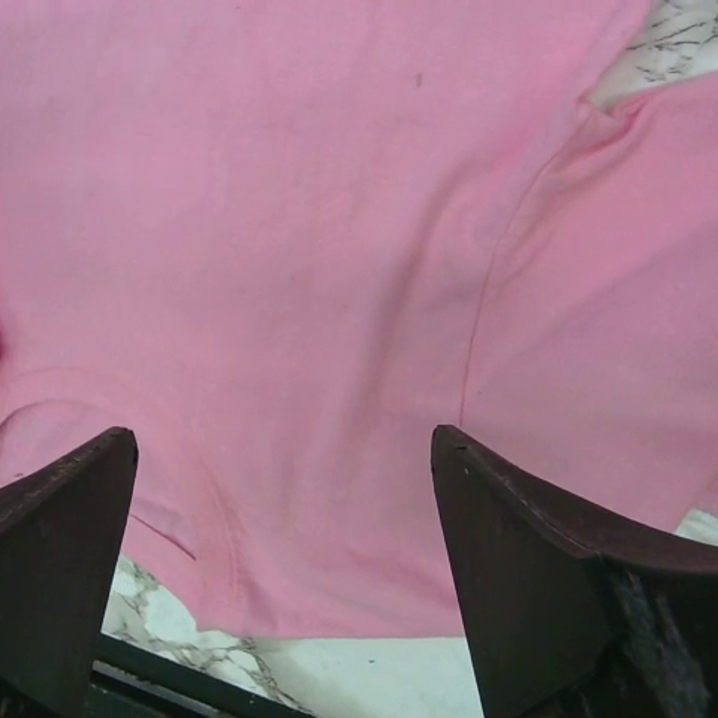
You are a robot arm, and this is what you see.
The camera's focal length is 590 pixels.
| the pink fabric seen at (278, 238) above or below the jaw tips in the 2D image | above |
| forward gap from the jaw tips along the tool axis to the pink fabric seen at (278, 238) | 12.3cm |
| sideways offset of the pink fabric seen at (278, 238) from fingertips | left: 0.4cm |
